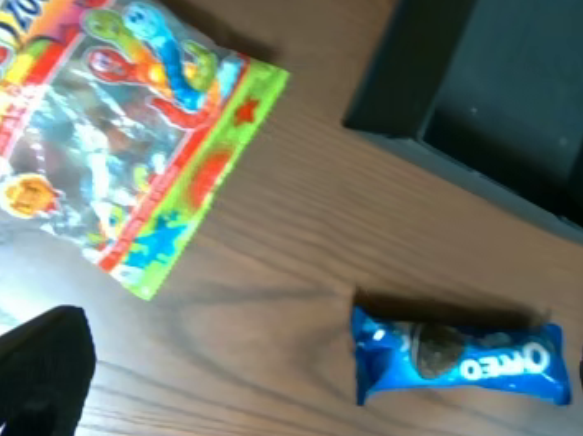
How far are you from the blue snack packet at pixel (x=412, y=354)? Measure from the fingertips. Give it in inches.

Something like 10in.

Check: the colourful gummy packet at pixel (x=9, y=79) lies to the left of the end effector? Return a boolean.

true

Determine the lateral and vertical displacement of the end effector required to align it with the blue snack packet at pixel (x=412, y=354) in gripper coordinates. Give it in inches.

The gripper should go 2in to the right and 7in down.

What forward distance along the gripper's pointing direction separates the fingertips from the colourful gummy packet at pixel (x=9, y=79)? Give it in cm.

I'd say 15cm.

